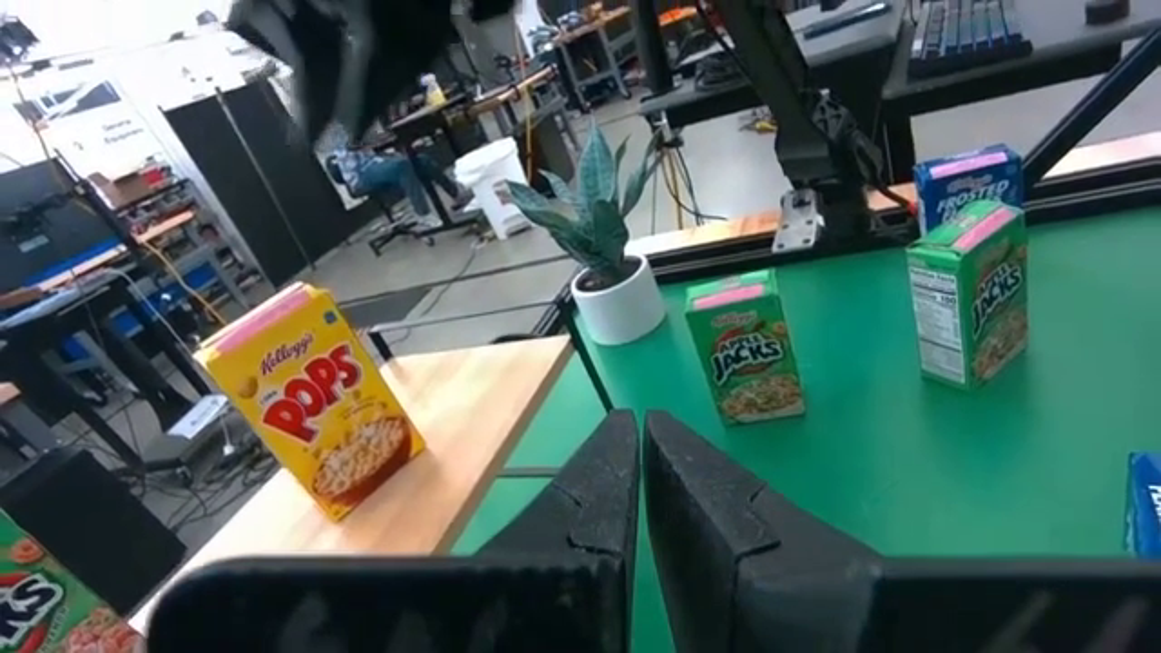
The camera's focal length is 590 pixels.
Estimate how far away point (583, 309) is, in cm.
70.9
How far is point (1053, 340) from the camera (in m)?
0.463
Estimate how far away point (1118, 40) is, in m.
0.822
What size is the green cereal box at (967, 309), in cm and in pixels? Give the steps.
Physical size ~ 13.4 cm
Opposite edges: (966, 207), (969, 387)
Size in pixels = sqrt((969 - 966)**2 + (387 - 207)**2) = 180 px
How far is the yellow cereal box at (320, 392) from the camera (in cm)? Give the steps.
Physical size ~ 6.9 cm
Opposite edges: (263, 438), (368, 355)
Size in pixels = sqrt((368 - 263)**2 + (438 - 355)**2) = 134 px
Distance from the camera = focal length * physical size / size in pixels = 590 * 6.9 / 134 = 30.4 cm
